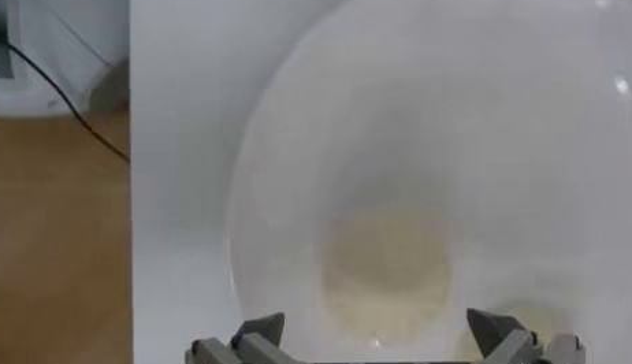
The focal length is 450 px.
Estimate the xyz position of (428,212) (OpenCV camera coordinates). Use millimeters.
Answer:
(68, 19, 268)

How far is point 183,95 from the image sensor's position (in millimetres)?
259

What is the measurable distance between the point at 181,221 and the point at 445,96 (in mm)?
167

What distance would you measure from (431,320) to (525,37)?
0.178 meters

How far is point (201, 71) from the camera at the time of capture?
0.851ft

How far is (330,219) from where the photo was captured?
0.264 m

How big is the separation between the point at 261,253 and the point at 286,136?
67 mm

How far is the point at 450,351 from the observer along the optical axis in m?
0.272

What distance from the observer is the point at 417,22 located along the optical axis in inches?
10.03

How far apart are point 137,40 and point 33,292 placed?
101.9cm

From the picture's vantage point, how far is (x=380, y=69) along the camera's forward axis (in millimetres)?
258

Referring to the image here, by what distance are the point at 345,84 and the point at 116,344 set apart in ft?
3.405

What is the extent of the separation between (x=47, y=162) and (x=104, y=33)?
15.76 inches

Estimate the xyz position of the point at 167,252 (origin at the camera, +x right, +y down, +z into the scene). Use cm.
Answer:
(-8.3, 4.0, 26.1)

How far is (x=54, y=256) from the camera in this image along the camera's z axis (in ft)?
3.471

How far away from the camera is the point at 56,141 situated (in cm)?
104.5

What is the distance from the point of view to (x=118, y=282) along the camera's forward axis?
1.066 m

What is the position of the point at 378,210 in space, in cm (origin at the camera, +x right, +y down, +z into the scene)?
(3.7, 1.7, 26.6)
